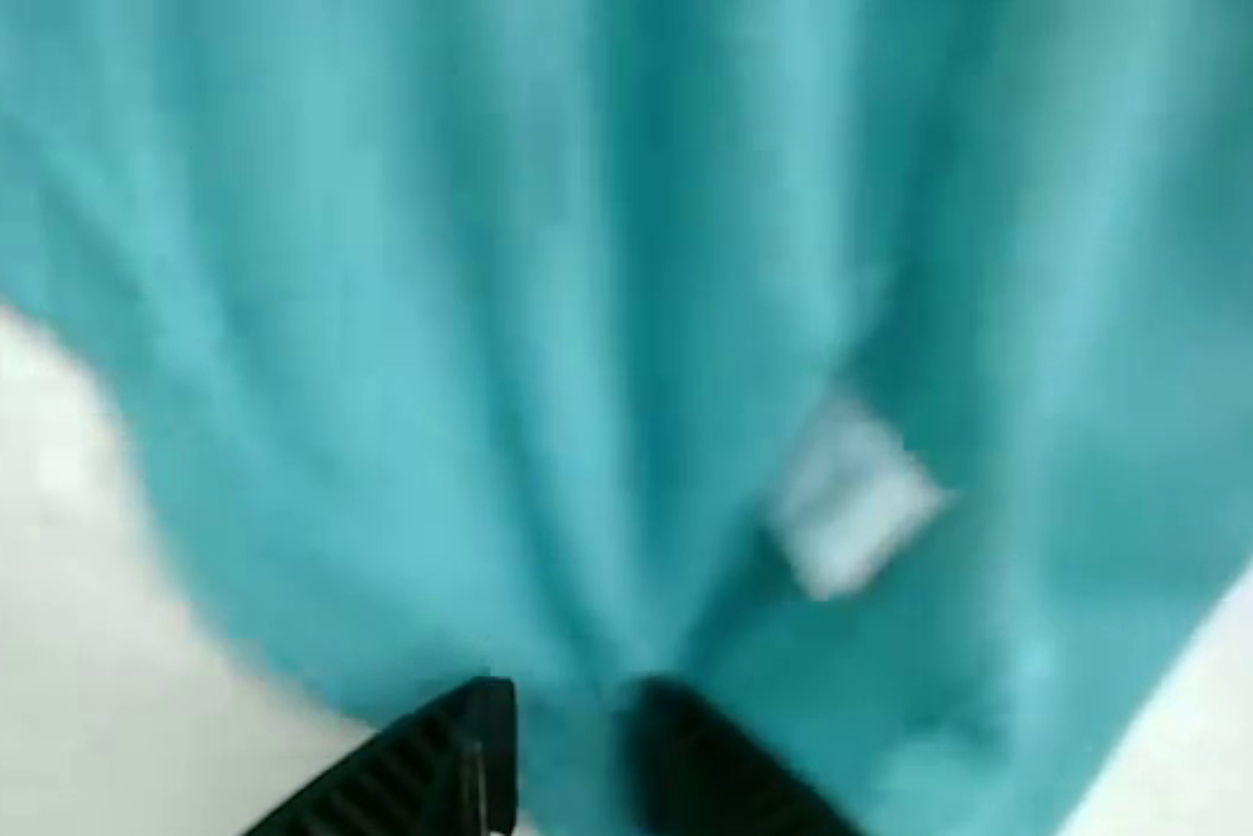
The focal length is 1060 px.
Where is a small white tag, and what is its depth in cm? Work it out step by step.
Location: (845, 506)
Opposite edges: (782, 555), (900, 437)
Span in the image = √((900 − 782)² + (555 − 437)²) = 167 px
Real span ≈ 1.9 cm
Distance = focal length × real span ÷ span in the image = 1060 × 1.9 ÷ 167 = 12.1 cm
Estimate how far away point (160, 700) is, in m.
0.139
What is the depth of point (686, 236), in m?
0.118
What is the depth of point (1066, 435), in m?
0.122
